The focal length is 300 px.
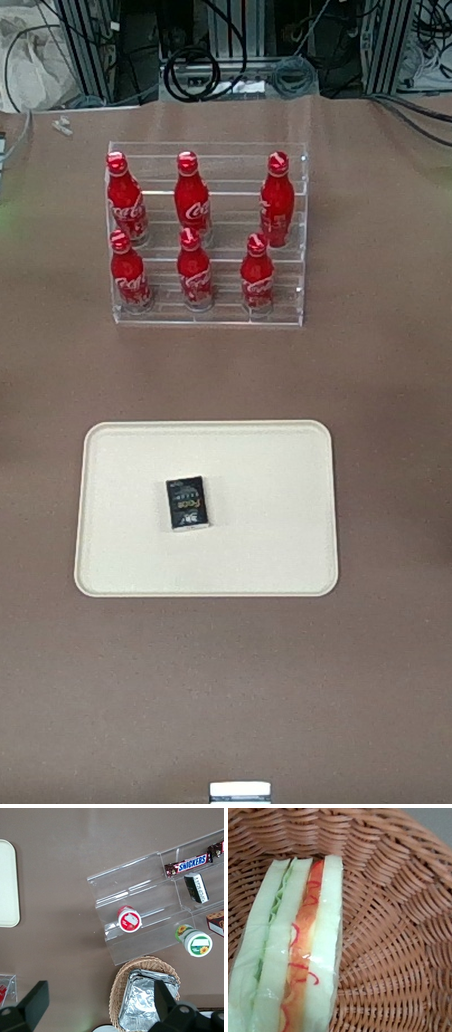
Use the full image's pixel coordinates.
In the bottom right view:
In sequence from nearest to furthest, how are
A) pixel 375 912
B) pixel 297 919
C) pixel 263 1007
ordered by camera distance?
pixel 263 1007, pixel 297 919, pixel 375 912

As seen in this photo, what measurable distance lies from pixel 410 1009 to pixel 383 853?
11.7 centimetres

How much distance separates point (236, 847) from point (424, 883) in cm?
12.6

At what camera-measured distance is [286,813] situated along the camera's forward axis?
0.582 feet

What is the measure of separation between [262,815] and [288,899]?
59mm

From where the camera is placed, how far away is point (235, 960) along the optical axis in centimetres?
14.0

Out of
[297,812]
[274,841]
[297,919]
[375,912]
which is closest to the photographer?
[297,919]

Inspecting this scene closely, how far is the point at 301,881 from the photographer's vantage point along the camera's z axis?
166mm

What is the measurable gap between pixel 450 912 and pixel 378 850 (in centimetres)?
6.2

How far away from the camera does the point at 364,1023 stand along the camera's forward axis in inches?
8.94

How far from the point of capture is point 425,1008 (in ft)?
0.762

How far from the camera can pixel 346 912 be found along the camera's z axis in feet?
0.714

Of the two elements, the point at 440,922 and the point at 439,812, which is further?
the point at 439,812

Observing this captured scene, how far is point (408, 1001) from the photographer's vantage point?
0.228 m

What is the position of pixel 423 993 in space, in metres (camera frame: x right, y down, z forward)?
(0.063, 0.056, 0.228)

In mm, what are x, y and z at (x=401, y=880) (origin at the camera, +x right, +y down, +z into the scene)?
(41, -27, 206)

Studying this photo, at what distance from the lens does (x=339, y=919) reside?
0.498 ft

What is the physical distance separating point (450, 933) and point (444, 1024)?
6.8 cm

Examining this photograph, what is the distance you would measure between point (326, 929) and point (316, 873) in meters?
0.042

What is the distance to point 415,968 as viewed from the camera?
226 millimetres

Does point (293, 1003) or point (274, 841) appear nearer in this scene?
point (293, 1003)

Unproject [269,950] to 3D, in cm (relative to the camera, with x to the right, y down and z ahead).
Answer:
(-3.3, 1.4, 13.6)

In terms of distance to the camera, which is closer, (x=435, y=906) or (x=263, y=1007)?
(x=263, y=1007)
